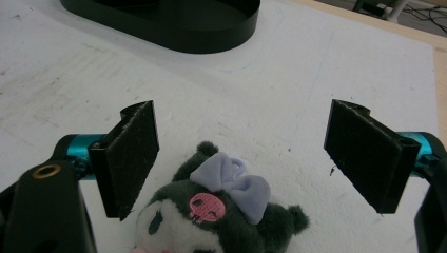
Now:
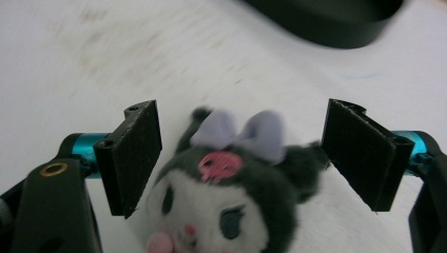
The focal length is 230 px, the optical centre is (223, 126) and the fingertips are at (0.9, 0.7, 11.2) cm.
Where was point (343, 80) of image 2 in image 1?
[224, 74]
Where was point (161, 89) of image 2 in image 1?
[68, 120]
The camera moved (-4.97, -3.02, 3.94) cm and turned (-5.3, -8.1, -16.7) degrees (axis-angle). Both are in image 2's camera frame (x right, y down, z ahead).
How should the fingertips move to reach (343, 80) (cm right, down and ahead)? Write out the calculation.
Same point in image 1: (224, 74)
Lens distortion: small
Corrected for the turn = (224, 74) rotated by (5.3, 8.1, 16.7) degrees = (276, 58)
Shift in x = 276 − 343 = -67 px
Pixels from centre = 276 − 223 = 53 px
Depth = (focal length × move right − pixels from centre × move ahead) ÷ shift = (230 × (-4.97) − 53 × 3.94) ÷ (-67) = (-1143.1 − 208.82) ÷ (-67) = -1351.92 ÷ (-67) = 20.2 cm
Right of the camera = (x − centre x) × depth ÷ focal length = (343 − 223) × 20.2 ÷ 230 = 10.5 cm
Down from the camera = (y − centre y) × depth ÷ focal length = (80 − 126) × 20.2 ÷ 230 = -4.0 cm
From the fingertips = (right, down, depth) − fingertips = (10.5, -4.0, 20.2) − (0.9, 0.7, 11.2) = (9.6, -4.7, 9.0) cm
Between the fingers? no
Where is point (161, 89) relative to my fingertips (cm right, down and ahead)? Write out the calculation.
Same point in image 1: (68, 120)
Lens distortion: small
Corrected for the turn = (68, 120) rotated by (5.3, 8.1, 16.7) degrees = (120, 63)
Shift in x = 120 − 161 = -41 px
Pixels from centre = 120 − 223 = -103 px
Depth = (focal length × move right − pixels from centre × move ahead) ÷ shift = (230 × (-4.97) − (-103) × 3.94) ÷ (-41) = (-1143.1 − (-405.82)) ÷ (-41) = -737.28 ÷ (-41) = 18.0 cm
Right of the camera = (x − centre x) × depth ÷ focal length = (161 − 223) × 18.0 ÷ 230 = -4.9 cm
Down from the camera = (y − centre y) × depth ÷ focal length = (89 − 126) × 18.0 ÷ 230 = -2.9 cm
From the fingertips = (right, down, depth) − fingertips = (-4.9, -2.9, 18.0) − (0.9, 0.7, 11.2) = (-5.8, -3.6, 6.8) cm
Between the fingers? no
